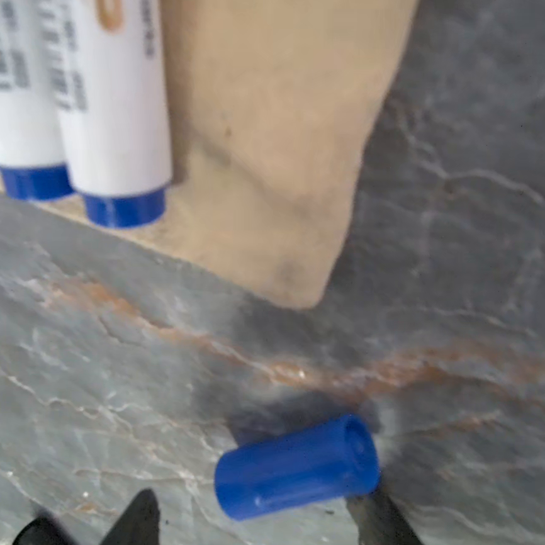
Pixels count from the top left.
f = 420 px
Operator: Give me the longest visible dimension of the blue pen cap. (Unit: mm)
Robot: 35 mm
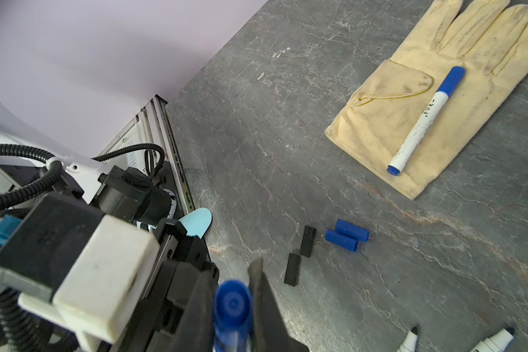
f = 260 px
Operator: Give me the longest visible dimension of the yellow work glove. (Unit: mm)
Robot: 250 mm
